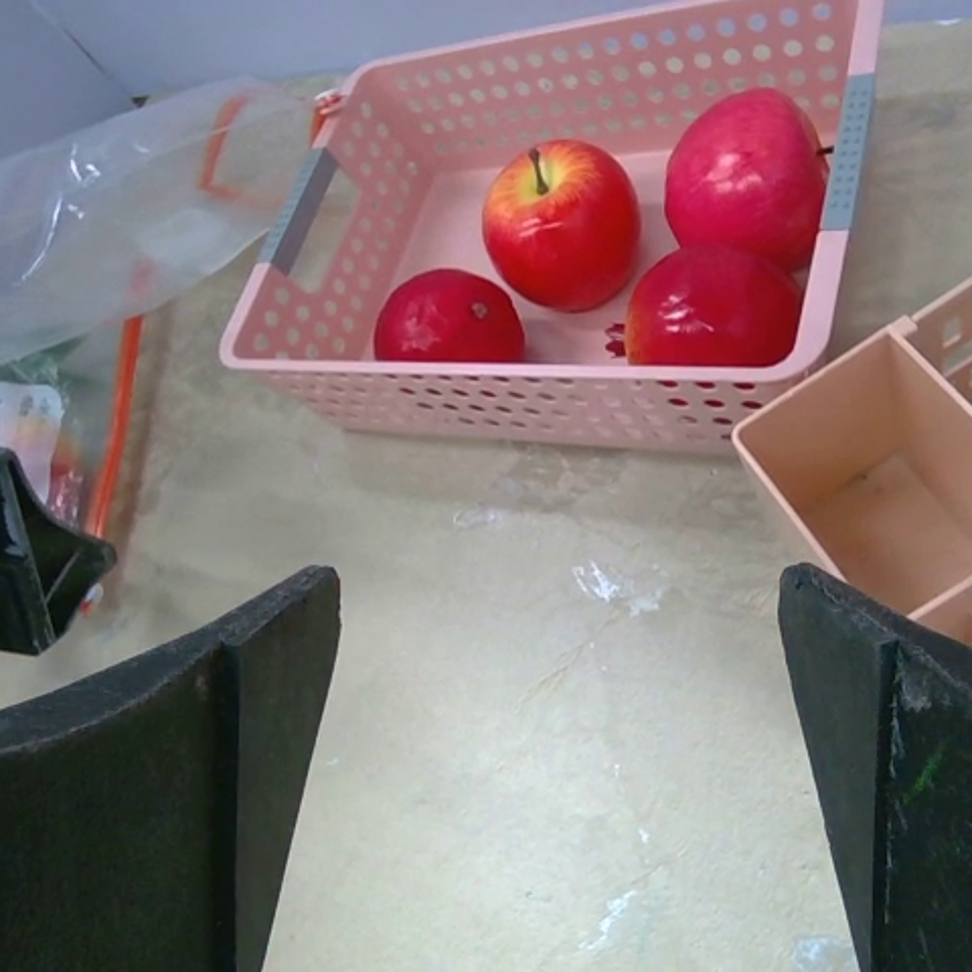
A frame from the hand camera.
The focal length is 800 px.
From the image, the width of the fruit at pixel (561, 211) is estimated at 7.6 cm.
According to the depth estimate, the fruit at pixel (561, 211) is 36.9 cm from the camera.
